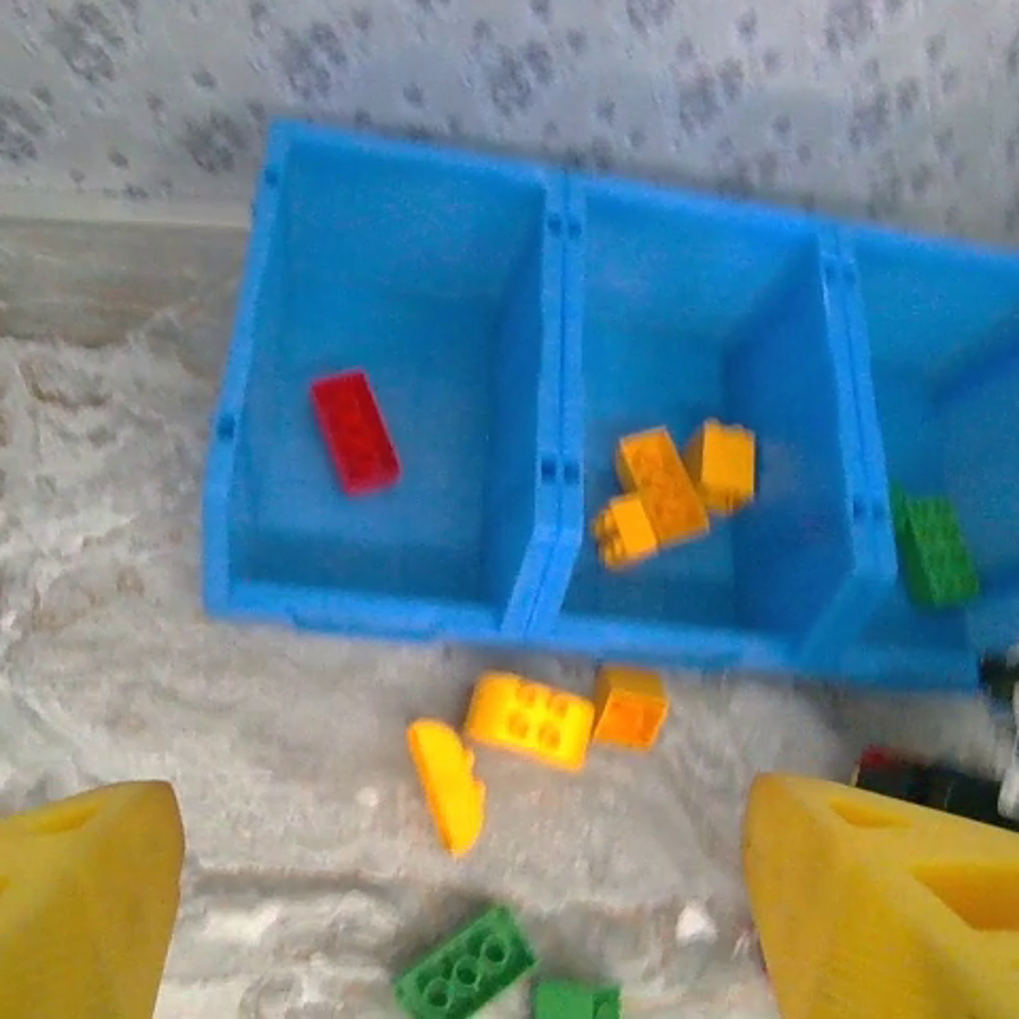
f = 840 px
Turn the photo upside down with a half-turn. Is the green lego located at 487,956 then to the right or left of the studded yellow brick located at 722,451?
right
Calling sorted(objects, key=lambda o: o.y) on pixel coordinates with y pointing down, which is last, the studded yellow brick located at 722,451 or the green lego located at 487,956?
the green lego
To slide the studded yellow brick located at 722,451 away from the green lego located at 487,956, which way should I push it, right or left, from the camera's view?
right
